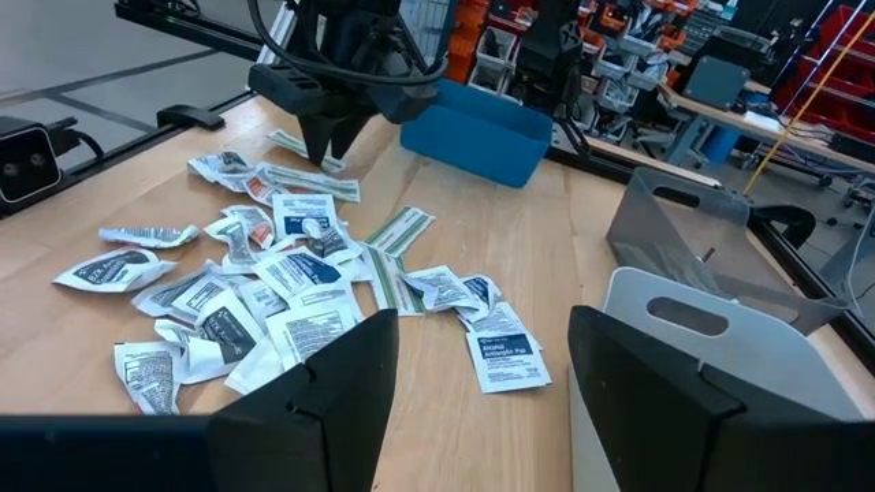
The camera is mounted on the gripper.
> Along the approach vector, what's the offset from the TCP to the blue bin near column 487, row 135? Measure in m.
About 0.441 m.
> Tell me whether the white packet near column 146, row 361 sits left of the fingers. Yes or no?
Yes.
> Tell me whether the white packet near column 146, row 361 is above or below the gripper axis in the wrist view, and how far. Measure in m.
Down 0.087 m.
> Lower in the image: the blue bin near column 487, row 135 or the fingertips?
The fingertips.
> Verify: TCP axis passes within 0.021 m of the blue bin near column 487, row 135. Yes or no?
No.
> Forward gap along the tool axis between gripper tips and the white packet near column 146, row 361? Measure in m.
About 0.106 m.
